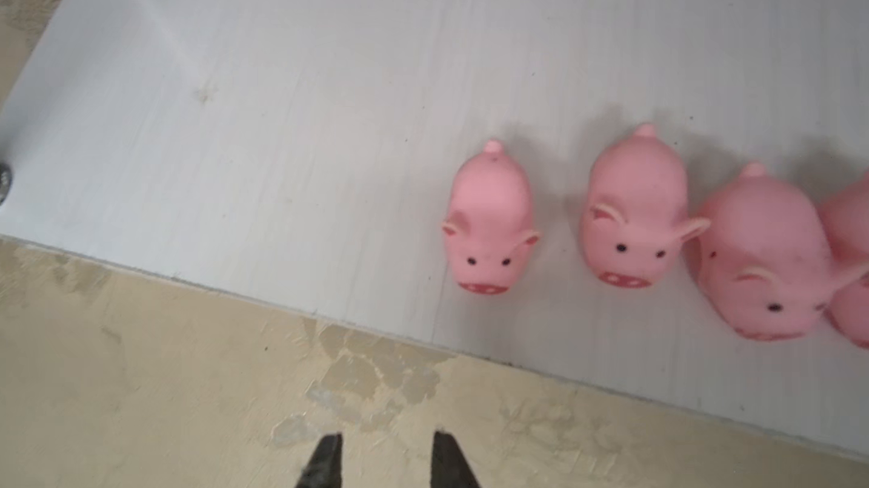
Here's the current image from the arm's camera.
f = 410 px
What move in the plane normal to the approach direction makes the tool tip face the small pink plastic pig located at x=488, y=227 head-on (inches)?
right 1.4; up 1.0
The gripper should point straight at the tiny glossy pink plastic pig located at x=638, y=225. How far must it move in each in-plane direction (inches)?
right 3.2; up 1.2
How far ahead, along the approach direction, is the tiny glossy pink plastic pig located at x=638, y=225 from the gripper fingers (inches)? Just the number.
2.2
